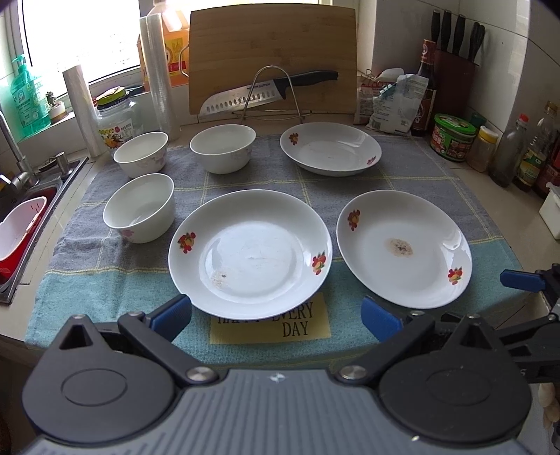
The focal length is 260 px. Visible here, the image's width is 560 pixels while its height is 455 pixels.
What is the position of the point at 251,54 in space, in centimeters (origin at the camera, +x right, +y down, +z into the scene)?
(-5.0, -36.7, 43.4)

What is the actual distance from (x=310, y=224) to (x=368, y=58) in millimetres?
511

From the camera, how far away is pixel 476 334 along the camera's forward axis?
0.068 meters

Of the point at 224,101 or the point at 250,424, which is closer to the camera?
the point at 250,424

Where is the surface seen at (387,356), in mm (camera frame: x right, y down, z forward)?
(32, 35, 65)

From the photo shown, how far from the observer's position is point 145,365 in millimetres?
57

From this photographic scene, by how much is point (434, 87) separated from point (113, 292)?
705 mm

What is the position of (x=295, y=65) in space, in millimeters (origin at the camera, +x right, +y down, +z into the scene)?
(37, -341, 445)

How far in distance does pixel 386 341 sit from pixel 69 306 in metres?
0.361

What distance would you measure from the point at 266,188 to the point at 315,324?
22.3cm

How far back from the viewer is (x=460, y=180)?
41.3cm

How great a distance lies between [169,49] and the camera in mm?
441

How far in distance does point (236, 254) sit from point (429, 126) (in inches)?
21.86

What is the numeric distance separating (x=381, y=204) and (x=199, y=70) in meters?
0.442

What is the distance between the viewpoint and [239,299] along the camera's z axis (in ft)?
0.867

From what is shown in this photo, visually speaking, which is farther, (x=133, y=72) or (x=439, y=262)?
(x=133, y=72)

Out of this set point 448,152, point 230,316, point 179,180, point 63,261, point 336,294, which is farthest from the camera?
point 448,152

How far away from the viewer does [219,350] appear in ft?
0.757

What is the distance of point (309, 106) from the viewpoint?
484 millimetres

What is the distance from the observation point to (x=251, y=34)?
1.360ft

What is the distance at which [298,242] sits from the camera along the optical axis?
12.22 inches

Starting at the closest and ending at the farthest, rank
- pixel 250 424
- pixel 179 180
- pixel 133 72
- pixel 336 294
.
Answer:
pixel 250 424 → pixel 336 294 → pixel 179 180 → pixel 133 72

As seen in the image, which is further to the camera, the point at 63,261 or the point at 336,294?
the point at 63,261
